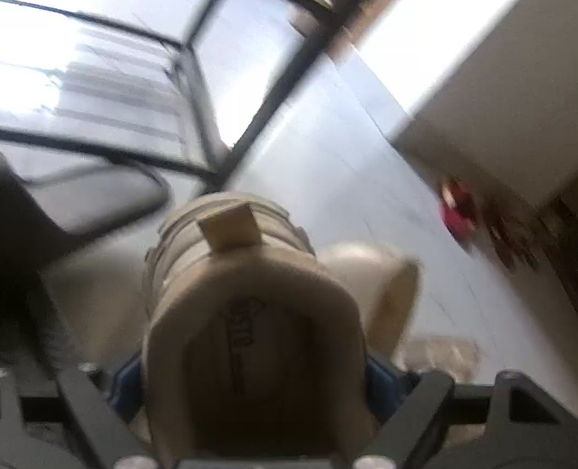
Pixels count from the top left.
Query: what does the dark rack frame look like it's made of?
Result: it looks like it's made of metal.
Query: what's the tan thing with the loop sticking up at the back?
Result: it's a shoe, seen from the heel end.
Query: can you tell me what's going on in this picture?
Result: a gripper is around the heel of a beige shoe, with more footwear, a dark rack and a pale floor in the blurry background.
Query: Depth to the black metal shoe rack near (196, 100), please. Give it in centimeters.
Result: 48.6 cm.
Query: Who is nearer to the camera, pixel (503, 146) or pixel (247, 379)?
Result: Pixel (247, 379).
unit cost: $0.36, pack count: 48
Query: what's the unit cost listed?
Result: the unit cost is $0.36.
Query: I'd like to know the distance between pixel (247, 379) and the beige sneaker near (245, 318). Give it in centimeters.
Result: 2.0 cm.
